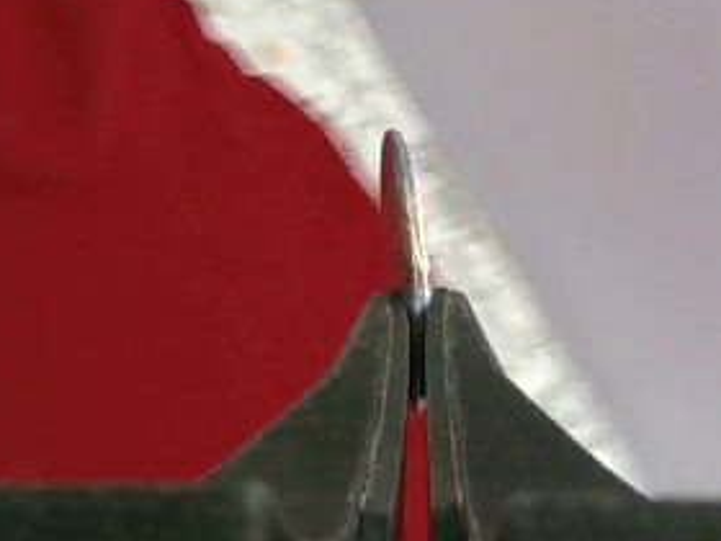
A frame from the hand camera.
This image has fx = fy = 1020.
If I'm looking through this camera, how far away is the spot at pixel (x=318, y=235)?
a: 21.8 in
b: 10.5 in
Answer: a: 21.8 in
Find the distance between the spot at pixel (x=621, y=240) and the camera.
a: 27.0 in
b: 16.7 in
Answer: a: 27.0 in
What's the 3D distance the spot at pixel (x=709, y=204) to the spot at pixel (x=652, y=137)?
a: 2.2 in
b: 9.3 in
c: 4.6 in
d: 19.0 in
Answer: a: 2.2 in
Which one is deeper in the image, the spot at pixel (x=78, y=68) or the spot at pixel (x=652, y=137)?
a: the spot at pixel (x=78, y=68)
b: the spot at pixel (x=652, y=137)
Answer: b: the spot at pixel (x=652, y=137)
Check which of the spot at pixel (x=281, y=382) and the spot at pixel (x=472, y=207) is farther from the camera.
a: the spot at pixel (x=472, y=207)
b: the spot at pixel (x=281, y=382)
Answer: a: the spot at pixel (x=472, y=207)
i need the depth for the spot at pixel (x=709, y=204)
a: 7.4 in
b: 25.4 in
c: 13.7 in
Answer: b: 25.4 in
